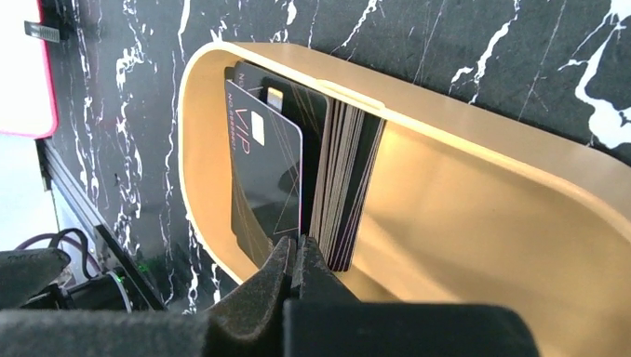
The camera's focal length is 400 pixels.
The spot at pixel (124, 103) or the spot at pixel (436, 111), which one's closer?

spot at pixel (436, 111)

From where the camera sits, does the spot at pixel (254, 124) lie nearer than the spot at pixel (207, 184)?

yes

How far away from the viewer does the spot at pixel (267, 166) sit (millimeters)?

165

Measure the spot at pixel (260, 46) to the spot at pixel (436, 111), straight line. Give it in millimeters.

76

